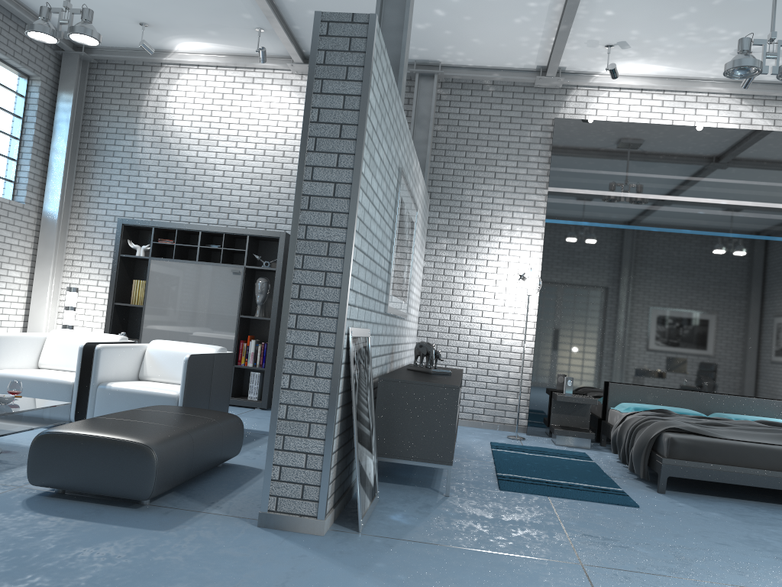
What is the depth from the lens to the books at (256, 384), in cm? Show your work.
Opposite edges: (256, 371), (253, 400)
Real size parallel to the image plane ≈ 32.0 cm
Size in the image = √((256 - 253)² + (400 - 371)²) = 29 px
Focal length ≈ 680 px
Depth = focal length · real size / size in the image = 680 · 32.0 / 29 = 750.3 cm
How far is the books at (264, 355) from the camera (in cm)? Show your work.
Opposite edges: (265, 342), (263, 368)
Real size parallel to the image plane ≈ 28.3 cm
Size in the image = √((265 - 263)² + (368 - 342)²) = 26 px
Depth = focal length · real size / size in the image = 680 · 28.3 / 26 = 740.2 cm
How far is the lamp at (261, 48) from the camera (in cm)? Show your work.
Opposite edges: (259, 27), (262, 63)
Real size parallel to the image plane ≈ 38.5 cm
Size in the image = √((262 - 259)² + (63 - 27)²) = 36 px
Depth = focal length · real size / size in the image = 680 · 38.5 / 36 = 727.2 cm
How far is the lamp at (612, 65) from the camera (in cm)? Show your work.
Opposite edges: (616, 42), (612, 79)
Real size parallel to the image plane ≈ 36.7 cm
Size in the image = √((616 - 612)² + (79 - 42)²) = 37 px
Depth = focal length · real size / size in the image = 680 · 36.7 / 37 = 674.5 cm
